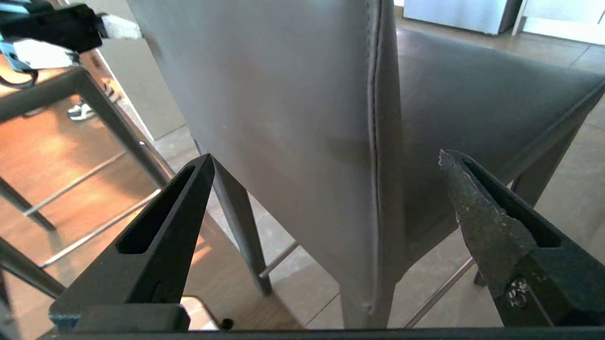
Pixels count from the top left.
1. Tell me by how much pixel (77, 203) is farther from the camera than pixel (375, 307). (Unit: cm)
Estimated 93.3 centimetres.
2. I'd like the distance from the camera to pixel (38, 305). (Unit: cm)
The depth is 89.8 centimetres.
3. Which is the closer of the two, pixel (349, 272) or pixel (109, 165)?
Looks like pixel (349, 272).
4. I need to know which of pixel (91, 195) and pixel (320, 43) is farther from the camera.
The more distant is pixel (91, 195).
